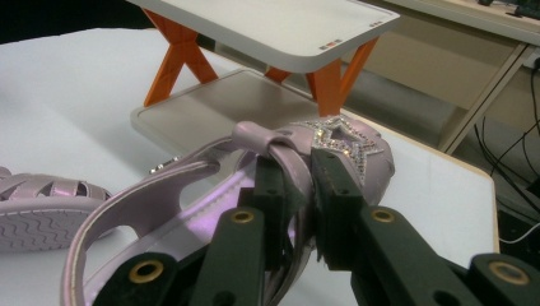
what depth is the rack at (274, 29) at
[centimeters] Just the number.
21.8
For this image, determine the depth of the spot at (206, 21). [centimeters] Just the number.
20.7
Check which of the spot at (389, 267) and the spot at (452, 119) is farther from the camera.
spot at (452, 119)
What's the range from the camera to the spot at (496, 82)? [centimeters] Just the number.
125.0
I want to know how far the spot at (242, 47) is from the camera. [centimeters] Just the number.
19.8
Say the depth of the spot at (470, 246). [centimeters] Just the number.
31.3
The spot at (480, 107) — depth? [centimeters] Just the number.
133.8
